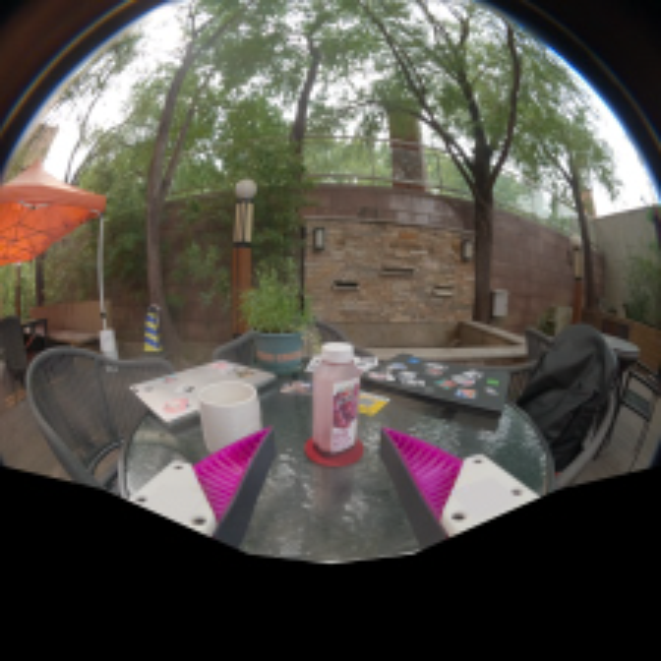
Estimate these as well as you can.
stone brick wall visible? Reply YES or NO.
YES.

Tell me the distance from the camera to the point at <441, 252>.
Approximately 3.27 m.

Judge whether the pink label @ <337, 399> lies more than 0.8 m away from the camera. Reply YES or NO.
NO.

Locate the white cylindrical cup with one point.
<228, 411>

